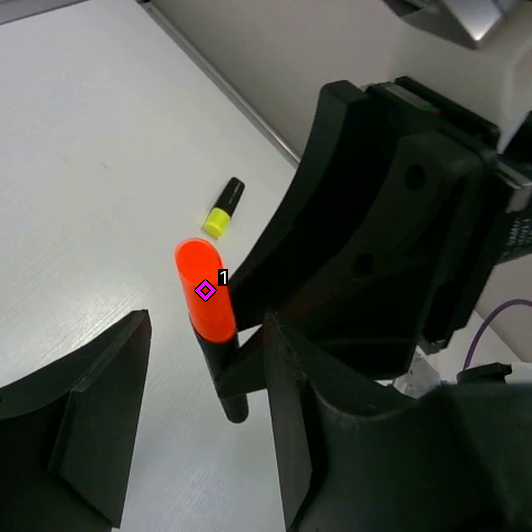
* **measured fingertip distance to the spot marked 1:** 0.4 inches
